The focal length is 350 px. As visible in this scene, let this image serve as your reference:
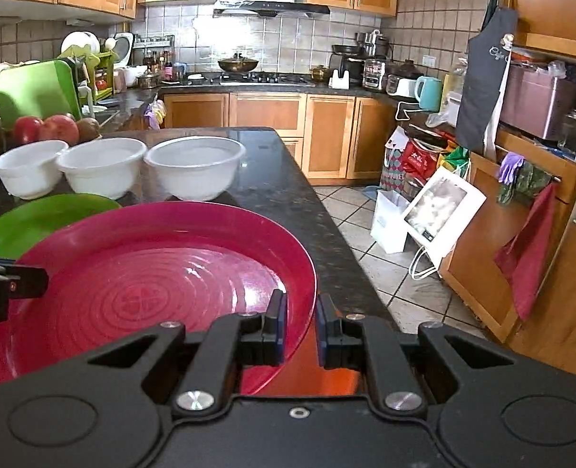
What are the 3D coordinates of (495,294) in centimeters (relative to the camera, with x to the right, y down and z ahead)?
(98.8, 30.5, 147.6)

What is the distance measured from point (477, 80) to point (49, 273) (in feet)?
5.51

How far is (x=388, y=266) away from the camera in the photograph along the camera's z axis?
6.930 feet

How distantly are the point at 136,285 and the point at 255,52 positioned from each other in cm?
328.2

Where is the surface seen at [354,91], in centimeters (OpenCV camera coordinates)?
(52.7, -113.9, 264.6)

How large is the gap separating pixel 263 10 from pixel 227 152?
8.778 feet

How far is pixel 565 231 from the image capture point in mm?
1077

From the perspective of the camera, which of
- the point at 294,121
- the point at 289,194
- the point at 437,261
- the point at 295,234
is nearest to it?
the point at 295,234

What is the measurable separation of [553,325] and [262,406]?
158.3 centimetres

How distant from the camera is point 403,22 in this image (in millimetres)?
2585

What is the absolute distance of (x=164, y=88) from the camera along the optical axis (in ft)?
7.80

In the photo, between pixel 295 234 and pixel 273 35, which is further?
pixel 273 35

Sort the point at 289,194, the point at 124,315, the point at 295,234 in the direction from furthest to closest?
1. the point at 289,194
2. the point at 295,234
3. the point at 124,315

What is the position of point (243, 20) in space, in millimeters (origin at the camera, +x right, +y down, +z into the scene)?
(-423, -1922, 2782)

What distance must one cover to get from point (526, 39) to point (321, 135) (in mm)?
1934

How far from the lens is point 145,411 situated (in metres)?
0.05

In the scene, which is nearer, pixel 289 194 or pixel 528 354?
pixel 289 194

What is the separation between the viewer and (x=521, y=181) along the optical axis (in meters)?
1.22

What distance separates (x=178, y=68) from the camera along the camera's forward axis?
105.08 inches

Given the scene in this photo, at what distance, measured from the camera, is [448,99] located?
1.78 metres

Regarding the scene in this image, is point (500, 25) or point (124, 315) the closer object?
point (124, 315)

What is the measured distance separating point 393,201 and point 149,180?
1.96 metres

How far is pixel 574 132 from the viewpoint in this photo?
1.04 m
